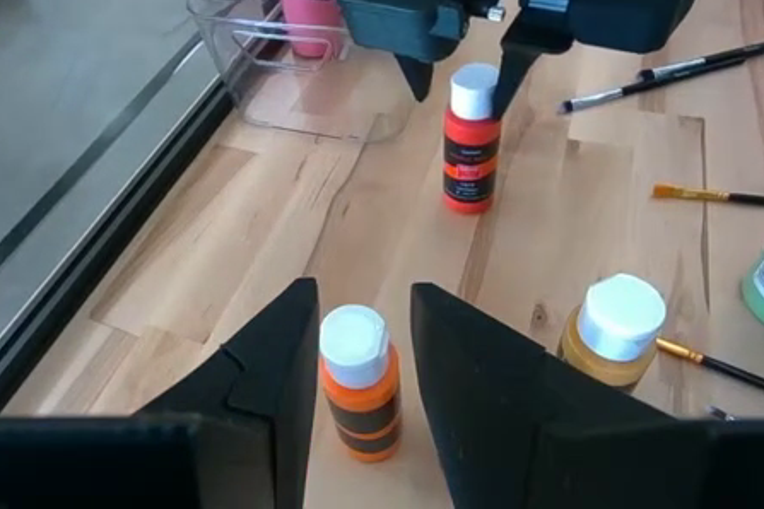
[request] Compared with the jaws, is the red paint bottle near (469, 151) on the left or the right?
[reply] Confirmed: right.
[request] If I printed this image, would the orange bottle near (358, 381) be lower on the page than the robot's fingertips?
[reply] Yes.
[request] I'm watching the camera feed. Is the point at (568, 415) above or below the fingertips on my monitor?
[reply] The point at (568, 415) appears below the fingertips in the image.
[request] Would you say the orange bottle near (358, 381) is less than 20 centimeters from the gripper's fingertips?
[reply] Yes.
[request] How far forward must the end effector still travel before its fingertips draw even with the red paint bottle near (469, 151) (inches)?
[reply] About 8.7 inches along the axis.
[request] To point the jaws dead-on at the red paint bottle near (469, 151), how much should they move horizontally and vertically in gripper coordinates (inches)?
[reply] Shift 3.1 inches right and 1.0 inches down.
